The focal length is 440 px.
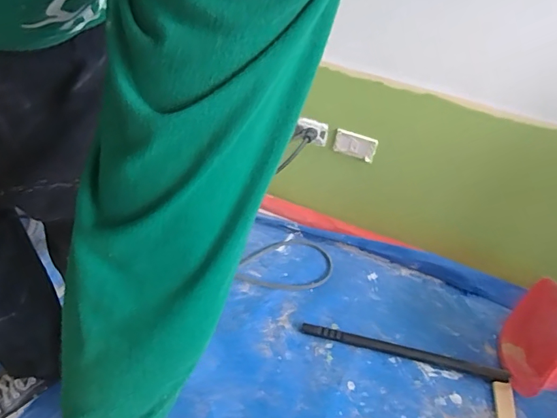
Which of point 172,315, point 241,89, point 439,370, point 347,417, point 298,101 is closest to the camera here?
point 241,89

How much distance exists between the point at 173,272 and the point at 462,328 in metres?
1.152

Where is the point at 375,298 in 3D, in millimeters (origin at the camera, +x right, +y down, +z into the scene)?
(277, 258, 1281)

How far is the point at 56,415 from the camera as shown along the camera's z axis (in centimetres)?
89.0

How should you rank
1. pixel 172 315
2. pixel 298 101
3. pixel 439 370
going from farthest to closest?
pixel 439 370, pixel 172 315, pixel 298 101

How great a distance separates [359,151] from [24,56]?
1001 mm

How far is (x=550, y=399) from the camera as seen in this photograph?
1.071m

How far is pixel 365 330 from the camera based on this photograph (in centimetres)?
118.3

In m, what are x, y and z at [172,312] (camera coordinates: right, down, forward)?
(-0.063, 0.062, 0.259)

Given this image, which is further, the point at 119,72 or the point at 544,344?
the point at 544,344

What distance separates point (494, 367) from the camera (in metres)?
1.112

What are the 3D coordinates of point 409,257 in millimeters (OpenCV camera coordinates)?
(403, 150, 1384)

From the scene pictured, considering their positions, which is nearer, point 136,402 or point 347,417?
point 136,402

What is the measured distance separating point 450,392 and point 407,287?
0.347 metres

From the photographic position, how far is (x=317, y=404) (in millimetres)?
990

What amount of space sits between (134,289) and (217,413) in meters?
0.806

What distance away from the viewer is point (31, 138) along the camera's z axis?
0.481 metres

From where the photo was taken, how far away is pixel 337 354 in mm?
1103

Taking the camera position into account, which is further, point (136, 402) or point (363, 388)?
point (363, 388)

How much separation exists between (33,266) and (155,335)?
0.628 m

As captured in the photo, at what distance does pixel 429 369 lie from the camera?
3.578 feet

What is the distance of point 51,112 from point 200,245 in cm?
33.3

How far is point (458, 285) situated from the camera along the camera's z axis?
4.350ft
